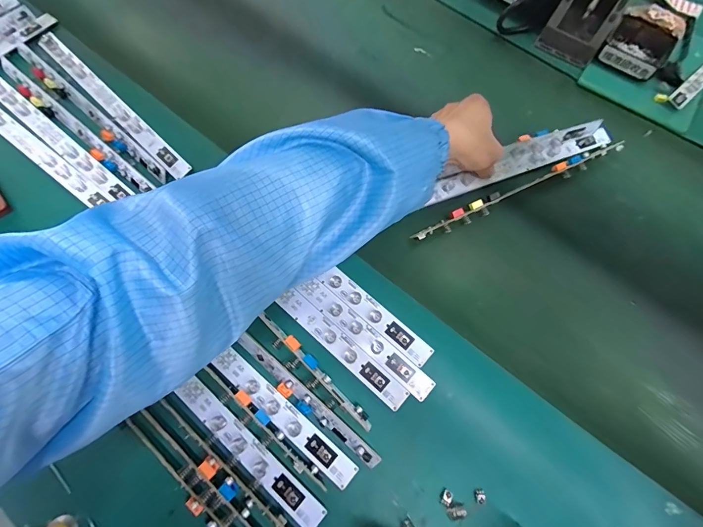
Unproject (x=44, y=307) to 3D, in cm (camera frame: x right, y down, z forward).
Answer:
(-15.0, 2.1, 18.2)

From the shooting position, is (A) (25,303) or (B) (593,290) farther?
(B) (593,290)

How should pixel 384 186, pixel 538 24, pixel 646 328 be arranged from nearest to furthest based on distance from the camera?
pixel 384 186 < pixel 646 328 < pixel 538 24

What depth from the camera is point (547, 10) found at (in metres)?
0.52

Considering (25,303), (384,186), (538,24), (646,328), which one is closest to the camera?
(25,303)

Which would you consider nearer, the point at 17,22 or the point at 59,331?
the point at 59,331

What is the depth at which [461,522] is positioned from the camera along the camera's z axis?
29.8cm

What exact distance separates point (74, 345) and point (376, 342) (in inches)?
8.94

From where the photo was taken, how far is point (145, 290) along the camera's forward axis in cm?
19.5

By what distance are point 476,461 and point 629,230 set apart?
31.7cm

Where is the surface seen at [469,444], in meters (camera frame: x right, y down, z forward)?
(0.103, 0.157, 0.325)

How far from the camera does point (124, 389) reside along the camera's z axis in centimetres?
19.3

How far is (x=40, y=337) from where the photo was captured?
0.17 metres

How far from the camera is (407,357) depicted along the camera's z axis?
342 mm

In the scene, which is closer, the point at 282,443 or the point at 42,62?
the point at 282,443

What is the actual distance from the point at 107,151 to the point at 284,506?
1.295 ft

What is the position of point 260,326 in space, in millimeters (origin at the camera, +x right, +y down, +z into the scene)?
(-84, 58, 345)

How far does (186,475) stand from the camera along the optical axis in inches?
11.51

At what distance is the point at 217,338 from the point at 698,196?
546 millimetres

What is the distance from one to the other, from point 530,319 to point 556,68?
34.7cm

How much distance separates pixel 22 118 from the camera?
16.89 inches

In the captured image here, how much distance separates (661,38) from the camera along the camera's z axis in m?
0.51

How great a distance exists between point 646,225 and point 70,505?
617 millimetres
